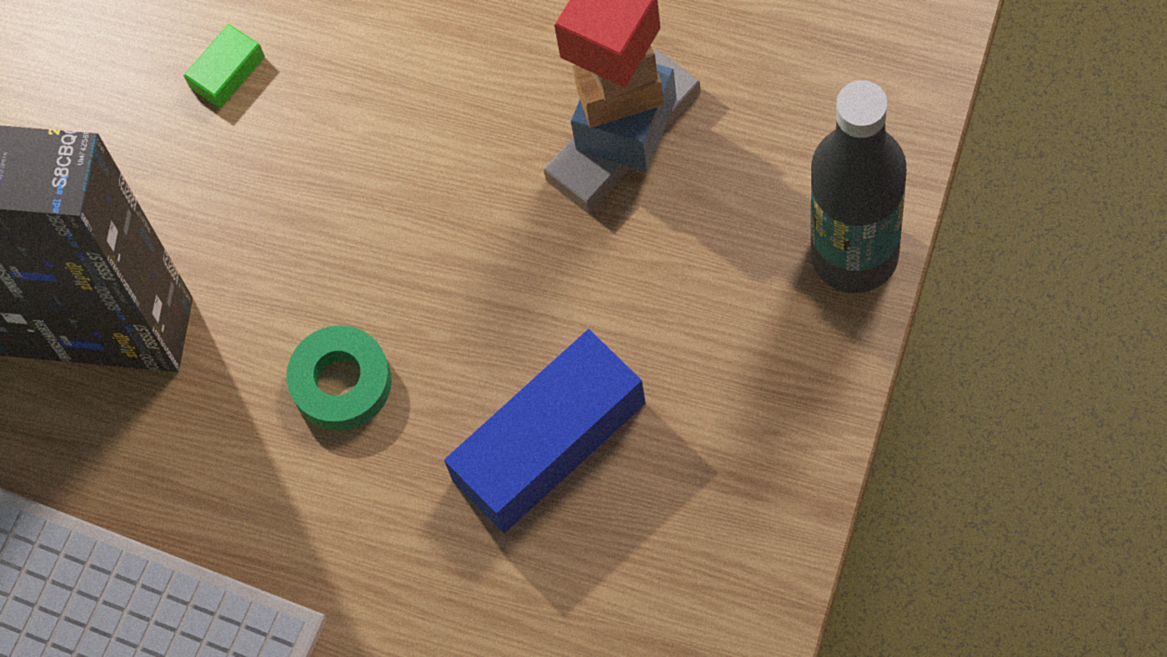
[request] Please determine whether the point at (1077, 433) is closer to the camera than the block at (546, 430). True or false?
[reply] false
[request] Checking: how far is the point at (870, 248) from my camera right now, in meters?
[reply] 1.73
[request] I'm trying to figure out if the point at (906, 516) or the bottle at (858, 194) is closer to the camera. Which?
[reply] bottle at (858, 194)
